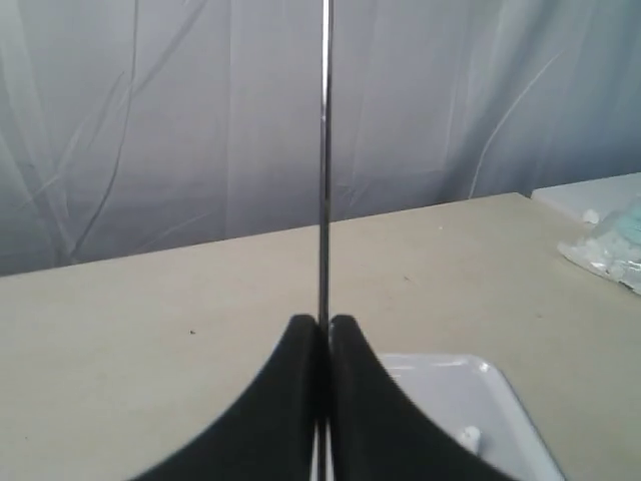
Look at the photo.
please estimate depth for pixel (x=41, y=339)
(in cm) 53.0
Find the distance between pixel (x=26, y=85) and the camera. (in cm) 66.4
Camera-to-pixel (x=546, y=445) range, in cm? 48.6
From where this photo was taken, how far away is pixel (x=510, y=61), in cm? 97.6
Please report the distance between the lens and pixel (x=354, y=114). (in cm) 88.8
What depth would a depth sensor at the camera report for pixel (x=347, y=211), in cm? 100.2
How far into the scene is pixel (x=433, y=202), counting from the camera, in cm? 109.5
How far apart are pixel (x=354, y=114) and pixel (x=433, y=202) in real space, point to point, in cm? 32.0
